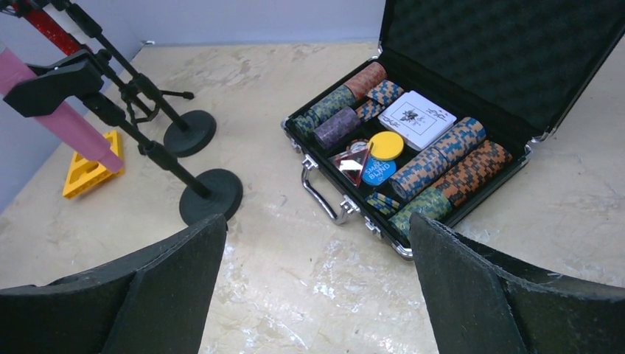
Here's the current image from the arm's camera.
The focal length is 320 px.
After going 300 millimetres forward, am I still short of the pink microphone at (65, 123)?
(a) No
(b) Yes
a
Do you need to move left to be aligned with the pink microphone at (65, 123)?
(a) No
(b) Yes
b
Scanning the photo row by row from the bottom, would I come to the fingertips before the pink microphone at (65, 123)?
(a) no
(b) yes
b
